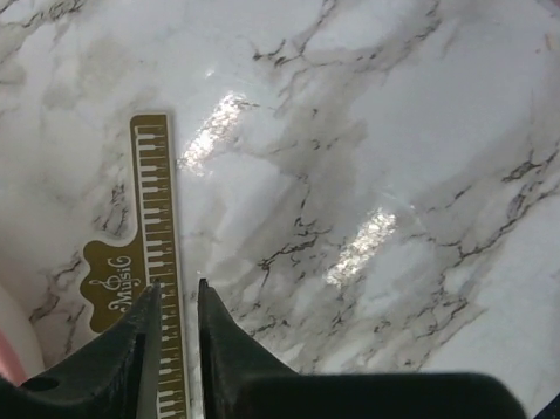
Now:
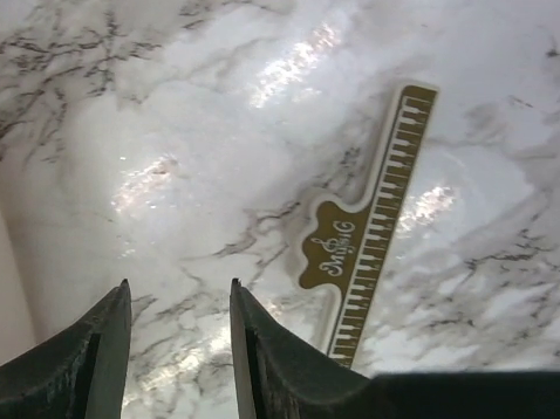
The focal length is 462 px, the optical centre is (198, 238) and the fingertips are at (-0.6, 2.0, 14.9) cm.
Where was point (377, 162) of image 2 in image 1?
[133, 192]
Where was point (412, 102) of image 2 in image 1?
[145, 129]
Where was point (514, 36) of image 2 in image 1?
[221, 50]
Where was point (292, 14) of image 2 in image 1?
[25, 82]
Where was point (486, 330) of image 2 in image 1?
[303, 326]
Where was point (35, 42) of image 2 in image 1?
out of view
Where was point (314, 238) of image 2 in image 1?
[91, 280]
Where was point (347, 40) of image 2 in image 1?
[80, 91]
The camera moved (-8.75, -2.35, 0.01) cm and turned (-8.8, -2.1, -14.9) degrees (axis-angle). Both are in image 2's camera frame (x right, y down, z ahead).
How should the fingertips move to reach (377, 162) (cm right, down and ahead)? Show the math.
Match in image 1: (133, 192)
Lens distortion: small
Corrected for the turn = (133, 192) rotated by (8.8, 2.1, 14.9) degrees = (172, 106)
Shift in x = 172 - 377 = -205 px
Pixels from centre = 172 - 198 = -26 px
Depth = (focal length × move right - pixels from centre × move ahead) / shift = (462 × (-8.75) - (-26) × 0.01) / (-205) = (-4042.5 - (-0.26)) / (-205) = -4042.24 / (-205) = 19.7 cm
Right of the camera = (x - centre x) × depth / focal length = (377 - 198) × 19.7 / 462 = 7.6 cm
Down from the camera = (y - centre y) × depth / focal length = (162 - 238) × 19.7 / 462 = -3.2 cm
Offset = (right, down, depth) - fingertips = (7.6, -3.2, 19.7) - (-0.6, 2.0, 14.9) = (8.2, -5.2, 4.8) cm
Between the fingers? no
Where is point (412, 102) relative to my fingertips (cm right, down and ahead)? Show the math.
Match in image 1: (145, 129)
Lens distortion: small
Corrected for the turn = (145, 129) rotated by (8.8, 2.1, 14.9) degrees = (200, 43)
Shift in x = 200 - 412 = -212 px
Pixels from centre = 200 - 198 = 2 px
Depth = (focal length × move right - pixels from centre × move ahead) / shift = (462 × (-8.75) - 2 × 0.01) / (-212) = (-4042.5 - 0.02) / (-212) = -4042.52 / (-212) = 19.1 cm
Right of the camera ≈ 9.0 cm
Down from the camera ≈ -5.7 cm
Offset = (right, down, depth) - fingertips = (9.0, -5.7, 19.1) - (-0.6, 2.0, 14.9) = (9.6, -7.7, 4.2) cm
Between the fingers? no
